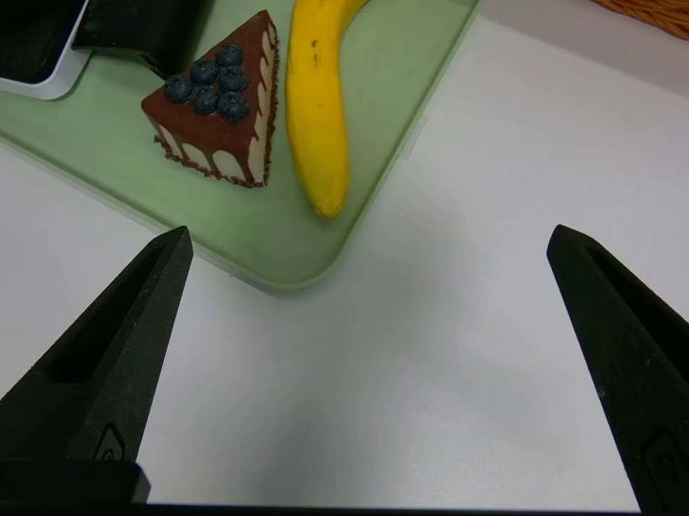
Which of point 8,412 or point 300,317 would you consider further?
point 300,317

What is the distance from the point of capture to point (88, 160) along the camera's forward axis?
29.0 centimetres

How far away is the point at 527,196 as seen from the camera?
0.28 m

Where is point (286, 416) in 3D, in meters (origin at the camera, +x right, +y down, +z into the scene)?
(-0.032, 0.087, 0.252)

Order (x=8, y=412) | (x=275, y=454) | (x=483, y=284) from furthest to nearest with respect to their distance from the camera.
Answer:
(x=483, y=284)
(x=275, y=454)
(x=8, y=412)

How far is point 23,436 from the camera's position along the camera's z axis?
0.07 m

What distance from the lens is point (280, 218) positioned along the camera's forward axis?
0.911 ft

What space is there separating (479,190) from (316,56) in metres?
0.12

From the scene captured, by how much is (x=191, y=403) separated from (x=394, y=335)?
11.9 cm

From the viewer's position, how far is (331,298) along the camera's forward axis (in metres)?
0.27

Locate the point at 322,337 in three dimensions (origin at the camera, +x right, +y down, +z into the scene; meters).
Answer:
(-0.012, 0.045, 0.262)

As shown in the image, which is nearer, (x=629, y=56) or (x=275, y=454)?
(x=275, y=454)

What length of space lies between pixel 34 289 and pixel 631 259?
351 mm

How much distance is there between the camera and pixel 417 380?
256 millimetres

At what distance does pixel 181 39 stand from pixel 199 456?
0.24 m

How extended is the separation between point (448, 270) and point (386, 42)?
0.511 ft

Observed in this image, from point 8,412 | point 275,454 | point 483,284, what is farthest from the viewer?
point 483,284

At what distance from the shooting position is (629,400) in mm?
83

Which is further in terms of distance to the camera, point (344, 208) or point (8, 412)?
point (344, 208)

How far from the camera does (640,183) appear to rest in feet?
0.92

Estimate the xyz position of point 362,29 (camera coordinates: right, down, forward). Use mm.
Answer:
(12, -152, 308)

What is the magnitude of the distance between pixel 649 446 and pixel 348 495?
195 mm

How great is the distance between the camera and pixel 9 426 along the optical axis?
0.07 metres
